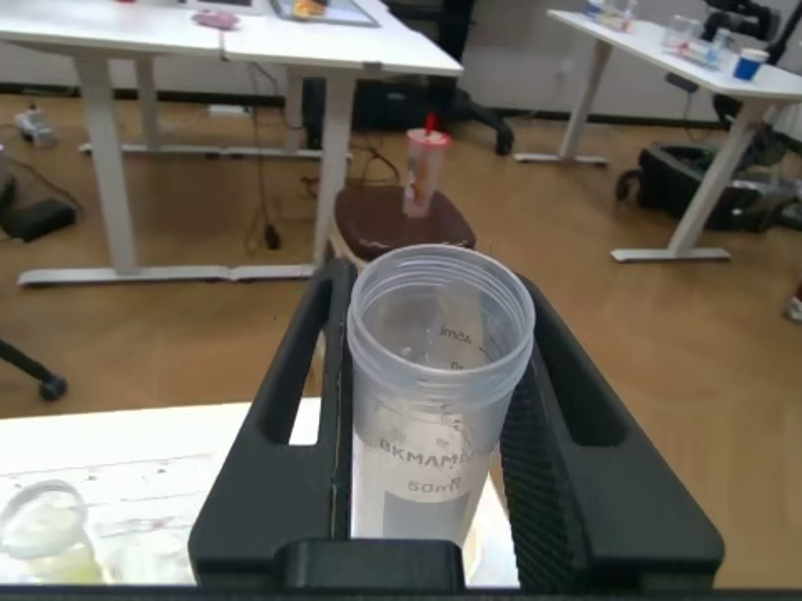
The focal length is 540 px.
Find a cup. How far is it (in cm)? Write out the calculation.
Position in the image: (428, 142)
Edge pixels: (423, 215), (429, 132)
Size in the image = √((429 - 423)² + (215 - 132)²) = 83 px
Real size ≈ 18.3 cm
Distance = focal length · real size / size in the image = 540 · 18.3 / 83 = 119.1 cm
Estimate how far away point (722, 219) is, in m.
2.458
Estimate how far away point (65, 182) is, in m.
2.046
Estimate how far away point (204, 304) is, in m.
1.601
